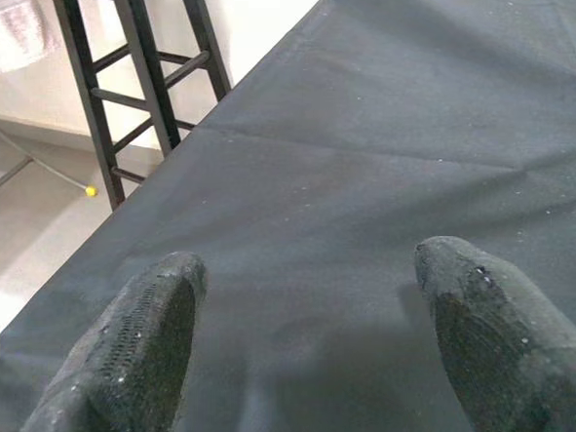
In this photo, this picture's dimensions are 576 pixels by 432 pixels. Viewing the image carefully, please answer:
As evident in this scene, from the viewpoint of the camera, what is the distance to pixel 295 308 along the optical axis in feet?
0.470

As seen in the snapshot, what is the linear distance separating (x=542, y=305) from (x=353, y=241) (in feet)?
0.322

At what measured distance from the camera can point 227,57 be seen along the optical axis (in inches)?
36.66

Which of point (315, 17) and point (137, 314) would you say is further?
point (315, 17)

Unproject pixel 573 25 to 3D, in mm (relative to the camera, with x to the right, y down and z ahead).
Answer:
(200, -133, 277)

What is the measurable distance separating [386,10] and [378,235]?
0.769ft

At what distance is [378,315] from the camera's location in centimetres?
13.7

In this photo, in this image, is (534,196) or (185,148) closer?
(534,196)

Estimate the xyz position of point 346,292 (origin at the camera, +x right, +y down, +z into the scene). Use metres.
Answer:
(0.022, 0.028, 0.146)

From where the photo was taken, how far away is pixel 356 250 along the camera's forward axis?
0.520 feet

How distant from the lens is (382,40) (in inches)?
11.19

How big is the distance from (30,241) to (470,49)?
1.130 meters

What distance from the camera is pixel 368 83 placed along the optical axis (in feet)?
0.814

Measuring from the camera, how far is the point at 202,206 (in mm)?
183

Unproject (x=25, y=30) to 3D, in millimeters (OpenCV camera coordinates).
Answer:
(-466, -329, 700)

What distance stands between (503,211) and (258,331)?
0.367ft

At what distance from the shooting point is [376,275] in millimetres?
149

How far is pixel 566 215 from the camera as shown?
161mm

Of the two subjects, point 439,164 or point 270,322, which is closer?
point 270,322

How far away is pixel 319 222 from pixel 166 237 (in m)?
0.067

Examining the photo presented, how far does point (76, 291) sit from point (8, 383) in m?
0.037

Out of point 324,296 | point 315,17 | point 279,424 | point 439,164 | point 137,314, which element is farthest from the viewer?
point 315,17

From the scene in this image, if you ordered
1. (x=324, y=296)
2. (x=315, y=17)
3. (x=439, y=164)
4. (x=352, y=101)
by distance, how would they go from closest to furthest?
(x=324, y=296) < (x=439, y=164) < (x=352, y=101) < (x=315, y=17)
